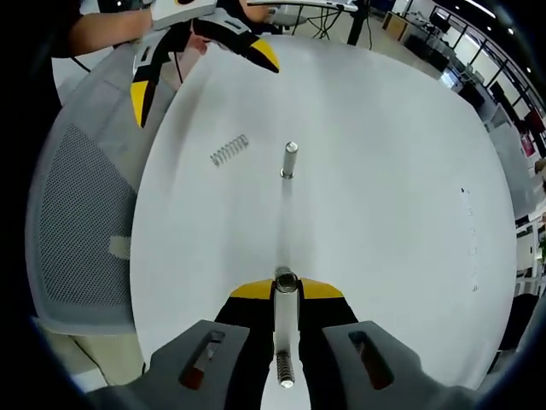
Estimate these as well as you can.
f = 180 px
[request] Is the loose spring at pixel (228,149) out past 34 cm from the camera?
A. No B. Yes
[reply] A
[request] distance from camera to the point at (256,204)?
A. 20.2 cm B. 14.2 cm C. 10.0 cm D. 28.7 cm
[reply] A
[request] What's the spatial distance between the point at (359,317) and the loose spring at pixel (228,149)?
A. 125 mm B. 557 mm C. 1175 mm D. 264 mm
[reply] D
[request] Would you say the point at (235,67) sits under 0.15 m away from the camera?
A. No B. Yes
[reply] A
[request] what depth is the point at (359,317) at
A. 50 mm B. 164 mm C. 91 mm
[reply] B
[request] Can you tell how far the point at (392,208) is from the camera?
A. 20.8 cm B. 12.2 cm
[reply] A
